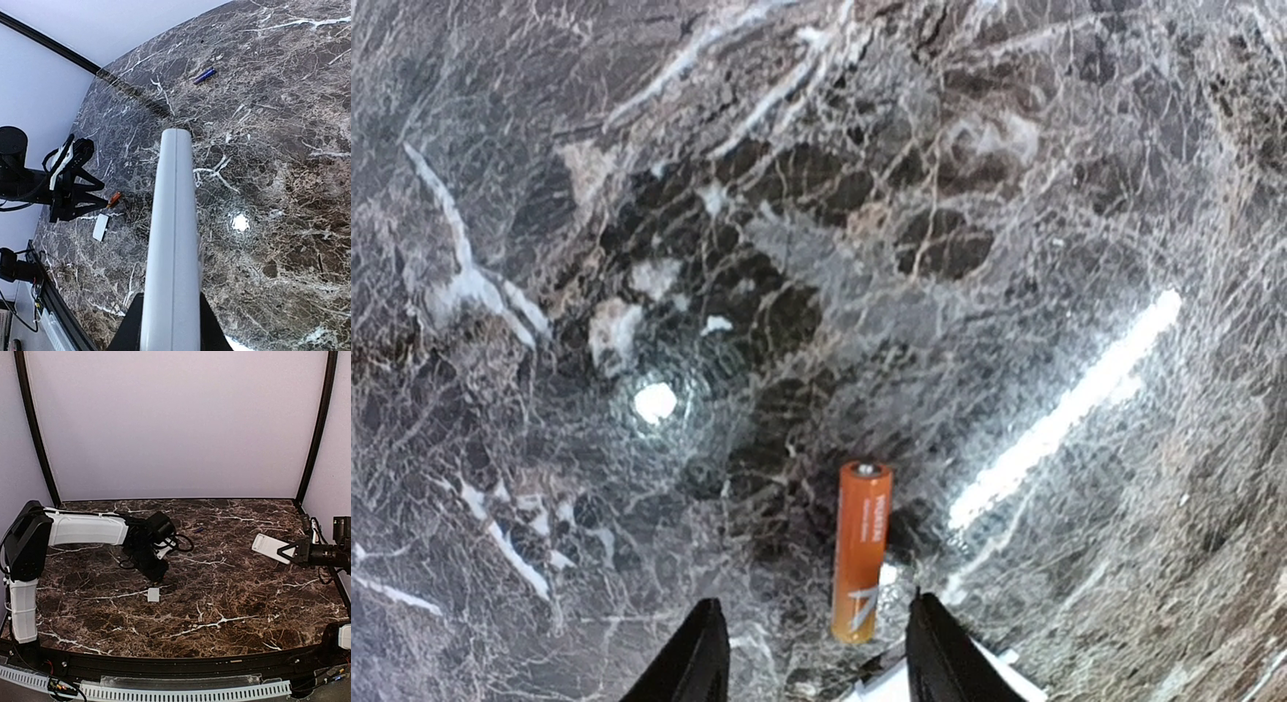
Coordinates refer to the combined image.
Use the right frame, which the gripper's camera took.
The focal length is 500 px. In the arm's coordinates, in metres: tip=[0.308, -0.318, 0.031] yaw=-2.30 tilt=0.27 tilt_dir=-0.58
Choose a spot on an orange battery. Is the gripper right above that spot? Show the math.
Orange battery: pixel (862, 550)
Where the gripper would land: (820, 576)
Error right in the image ≈ 0.010 m
Error up in the image ≈ 0.011 m
Image right, in the arm's axes = (cos(yaw), sin(yaw)) = (cos(-2.30), sin(-2.30)) = (-0.666, -0.746)
Image up, in the arm's axes = (-sin(yaw), cos(yaw)) = (0.746, -0.666)
Move = error right · image right + error up · image up = 0.010 · (-0.666, -0.746) + 0.011 · (0.746, -0.666) = (0.002, -0.015) m
New position = tip + move = (0.308, -0.318) + (0.002, -0.015) = (0.310, -0.333) m
Distance to move = √(0.002² + (-0.015)²) = 0.015 m
Lined up (within 0.02 m)? 0.015 < 0.02, so yes
